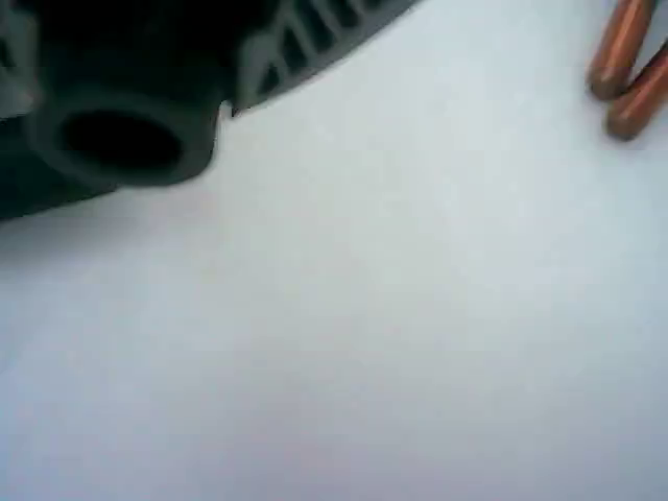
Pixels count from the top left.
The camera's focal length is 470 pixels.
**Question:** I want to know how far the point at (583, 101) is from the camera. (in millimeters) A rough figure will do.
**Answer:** 195 mm

